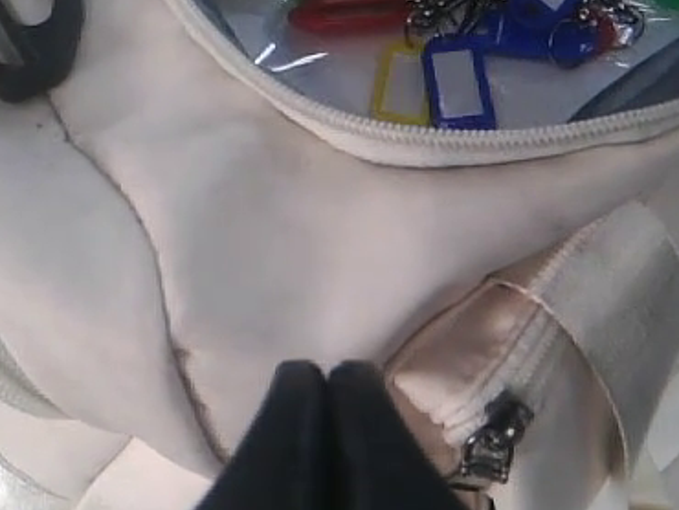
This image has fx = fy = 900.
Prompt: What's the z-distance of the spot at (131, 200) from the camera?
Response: I'd say 0.179 m.

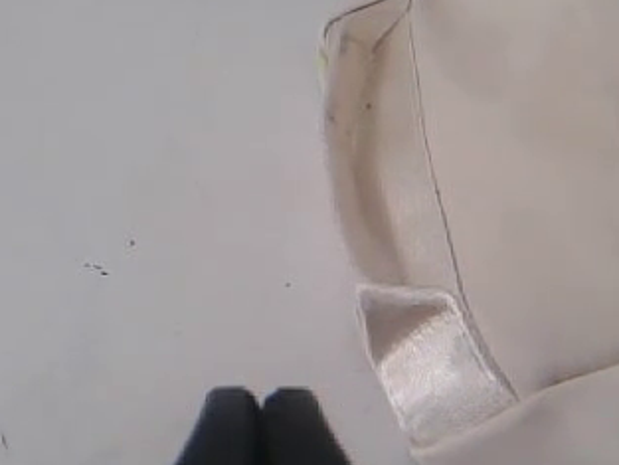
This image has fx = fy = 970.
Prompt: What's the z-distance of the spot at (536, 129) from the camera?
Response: I'd say 0.266 m.

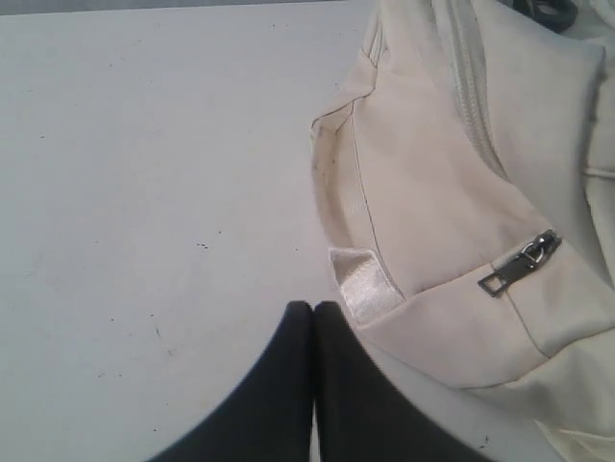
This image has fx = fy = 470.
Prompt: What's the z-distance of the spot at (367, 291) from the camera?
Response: I'd say 0.251 m.

